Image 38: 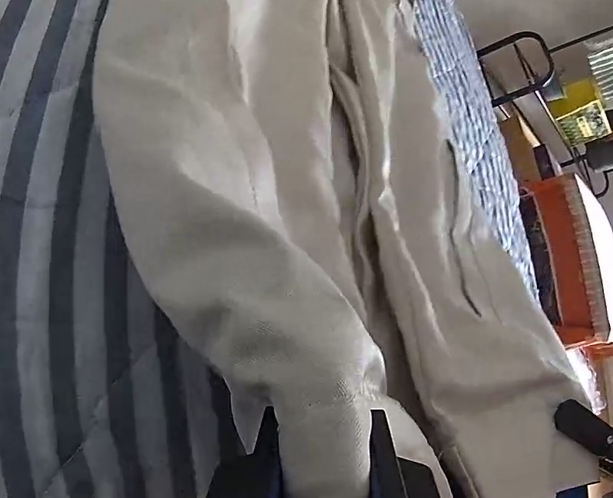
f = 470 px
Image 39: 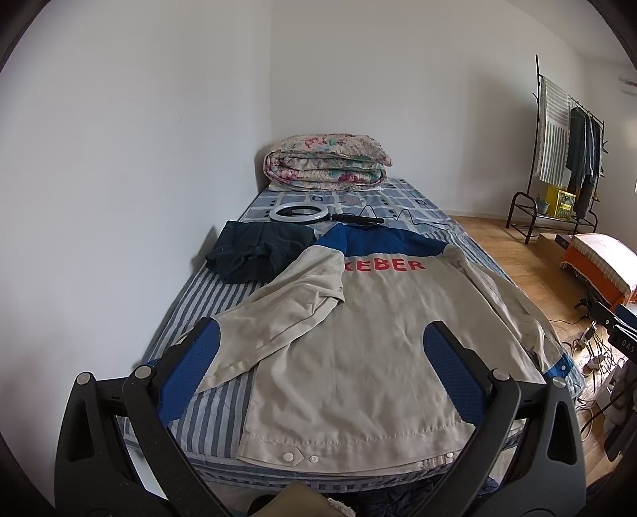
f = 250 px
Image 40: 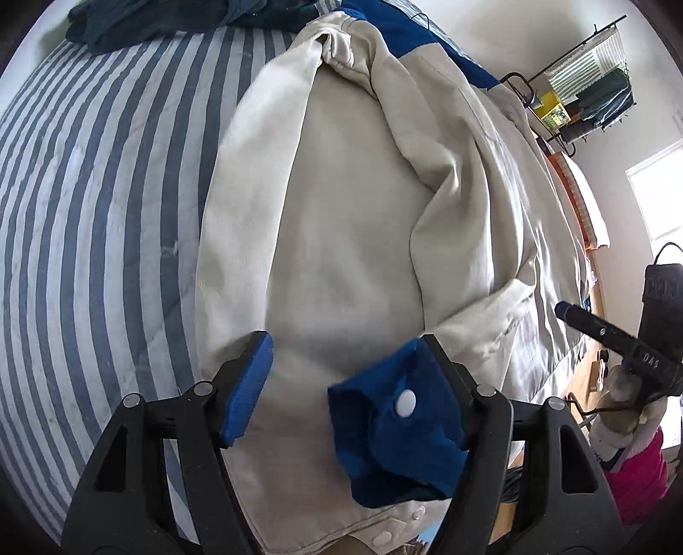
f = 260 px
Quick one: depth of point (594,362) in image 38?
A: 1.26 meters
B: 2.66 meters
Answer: B
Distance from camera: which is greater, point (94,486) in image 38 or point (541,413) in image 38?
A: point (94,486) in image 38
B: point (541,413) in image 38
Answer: B
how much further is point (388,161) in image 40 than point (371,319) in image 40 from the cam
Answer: 0.04 meters
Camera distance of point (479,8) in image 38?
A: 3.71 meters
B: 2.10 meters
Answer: B
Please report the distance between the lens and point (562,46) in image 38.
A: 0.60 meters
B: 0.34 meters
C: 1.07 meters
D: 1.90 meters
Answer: D
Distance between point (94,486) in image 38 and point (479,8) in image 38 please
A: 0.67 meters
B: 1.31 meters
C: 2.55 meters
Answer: C
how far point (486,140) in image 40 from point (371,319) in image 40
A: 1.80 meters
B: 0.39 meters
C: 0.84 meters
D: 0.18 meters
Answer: D
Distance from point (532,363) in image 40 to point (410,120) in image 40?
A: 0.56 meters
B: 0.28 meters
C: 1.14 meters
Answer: B
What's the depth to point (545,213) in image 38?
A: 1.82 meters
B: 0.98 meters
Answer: A
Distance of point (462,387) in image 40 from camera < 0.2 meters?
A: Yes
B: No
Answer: A
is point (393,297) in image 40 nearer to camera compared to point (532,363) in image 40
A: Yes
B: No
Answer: A
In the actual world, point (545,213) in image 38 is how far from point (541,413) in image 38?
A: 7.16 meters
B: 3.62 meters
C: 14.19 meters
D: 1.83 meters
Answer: D
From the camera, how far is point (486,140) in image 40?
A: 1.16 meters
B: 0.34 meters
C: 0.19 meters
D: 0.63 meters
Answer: C
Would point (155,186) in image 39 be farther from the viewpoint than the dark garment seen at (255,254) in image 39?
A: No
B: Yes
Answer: A
